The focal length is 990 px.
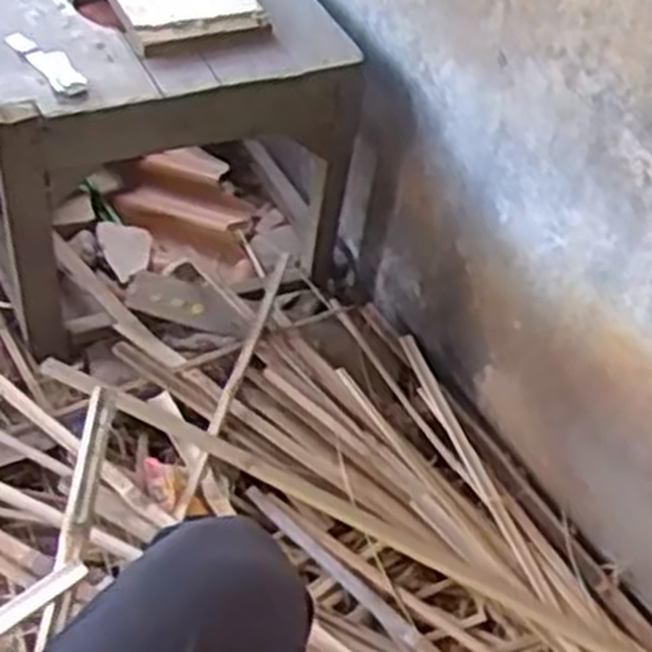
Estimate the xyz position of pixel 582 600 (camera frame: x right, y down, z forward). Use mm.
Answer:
(279, 298, 1069)

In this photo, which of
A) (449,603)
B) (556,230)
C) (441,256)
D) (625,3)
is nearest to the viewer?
(625,3)

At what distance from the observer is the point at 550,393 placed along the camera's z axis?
111.6 centimetres

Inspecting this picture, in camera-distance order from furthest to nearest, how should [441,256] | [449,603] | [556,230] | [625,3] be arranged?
[441,256] → [449,603] → [556,230] → [625,3]

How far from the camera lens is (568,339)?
1.049m

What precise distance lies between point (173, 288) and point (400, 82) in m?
0.403

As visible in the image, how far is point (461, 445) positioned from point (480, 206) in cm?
29.8

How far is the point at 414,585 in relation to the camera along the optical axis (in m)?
1.109

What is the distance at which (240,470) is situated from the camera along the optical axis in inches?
44.95

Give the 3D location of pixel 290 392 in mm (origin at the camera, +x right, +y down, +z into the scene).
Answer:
(-44, 82, 1230)

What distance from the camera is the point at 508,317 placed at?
1.134 m

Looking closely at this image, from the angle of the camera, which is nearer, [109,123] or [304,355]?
[109,123]

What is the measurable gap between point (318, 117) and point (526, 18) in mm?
295

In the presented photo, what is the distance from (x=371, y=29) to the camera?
3.780ft

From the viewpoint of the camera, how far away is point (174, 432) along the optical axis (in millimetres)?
1182

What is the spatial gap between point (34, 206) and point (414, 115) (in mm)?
451

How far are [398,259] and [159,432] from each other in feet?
1.251

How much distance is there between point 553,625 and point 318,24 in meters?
0.730

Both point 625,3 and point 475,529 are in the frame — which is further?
point 475,529

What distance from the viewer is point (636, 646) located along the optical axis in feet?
3.400

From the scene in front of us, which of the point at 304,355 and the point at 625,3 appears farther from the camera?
the point at 304,355

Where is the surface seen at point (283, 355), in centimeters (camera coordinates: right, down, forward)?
(-5.2, 3.7, 124.0)

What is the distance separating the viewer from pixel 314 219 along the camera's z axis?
4.448ft
